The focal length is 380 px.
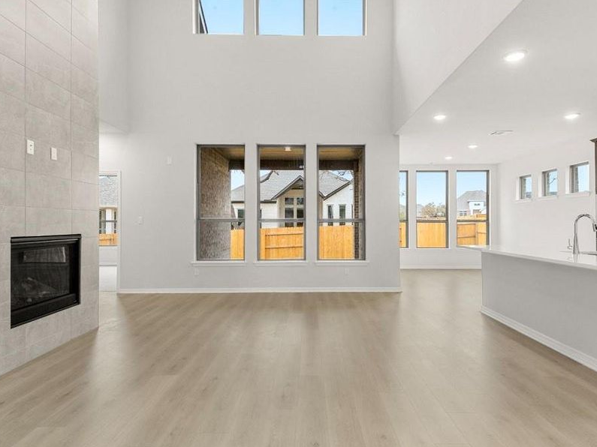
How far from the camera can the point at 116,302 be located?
5.61m

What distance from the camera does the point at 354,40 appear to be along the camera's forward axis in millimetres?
6411

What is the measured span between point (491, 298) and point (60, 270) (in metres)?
4.77

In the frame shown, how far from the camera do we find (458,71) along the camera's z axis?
374 cm

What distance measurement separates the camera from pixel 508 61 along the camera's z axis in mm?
3483

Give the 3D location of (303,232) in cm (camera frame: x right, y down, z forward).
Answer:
(9, 16, 657)

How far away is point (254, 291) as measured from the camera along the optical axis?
6337mm

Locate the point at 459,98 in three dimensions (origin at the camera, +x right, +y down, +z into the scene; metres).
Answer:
(1.90, -1.47, 4.52)

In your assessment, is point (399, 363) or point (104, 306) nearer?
point (399, 363)

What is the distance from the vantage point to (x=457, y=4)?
366cm

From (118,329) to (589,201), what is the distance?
7468 mm

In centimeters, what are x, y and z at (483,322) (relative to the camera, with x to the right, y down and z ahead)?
(211, 113, 438)

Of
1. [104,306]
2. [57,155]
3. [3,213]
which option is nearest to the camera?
[3,213]

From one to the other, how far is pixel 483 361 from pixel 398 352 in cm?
69

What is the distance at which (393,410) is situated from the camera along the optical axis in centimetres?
231

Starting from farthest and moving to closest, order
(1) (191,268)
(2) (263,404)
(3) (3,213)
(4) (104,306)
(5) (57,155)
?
(1) (191,268) → (4) (104,306) → (5) (57,155) → (3) (3,213) → (2) (263,404)

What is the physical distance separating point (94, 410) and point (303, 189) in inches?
191

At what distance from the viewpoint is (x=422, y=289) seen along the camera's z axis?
661cm

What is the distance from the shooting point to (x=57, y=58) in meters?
3.62

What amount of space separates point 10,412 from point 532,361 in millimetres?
3741

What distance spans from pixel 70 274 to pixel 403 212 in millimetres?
7575

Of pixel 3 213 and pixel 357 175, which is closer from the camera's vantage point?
pixel 3 213
